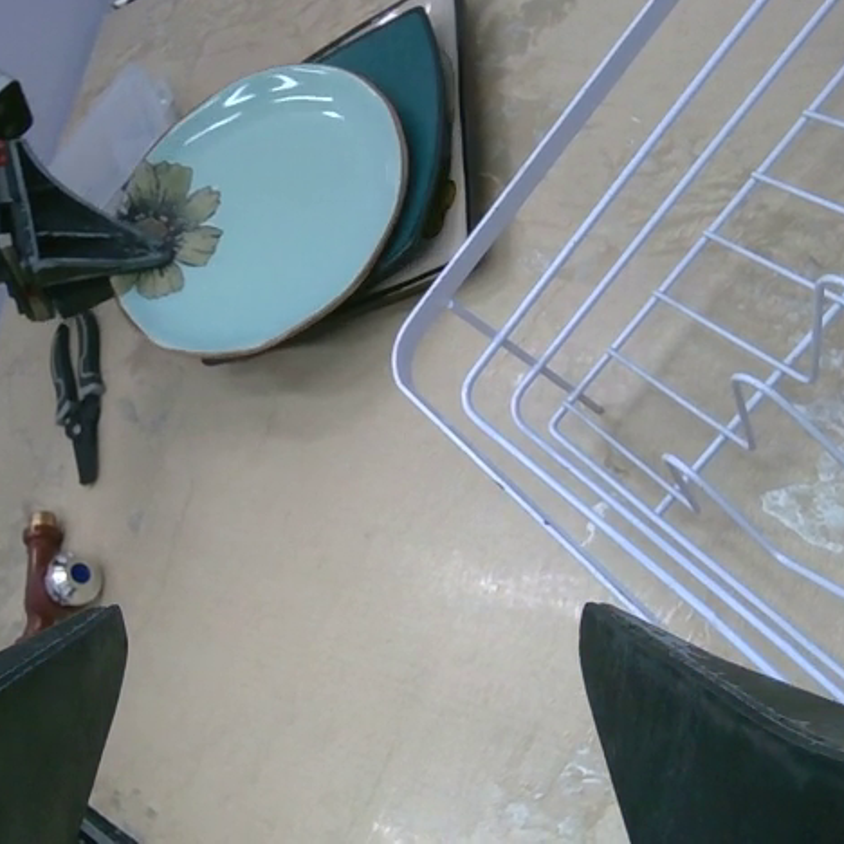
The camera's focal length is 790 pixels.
Measured left/right from the fingertips, the round teal plate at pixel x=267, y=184 sits 4.9 cm left.
The depth at the round teal plate is 48.2 cm.
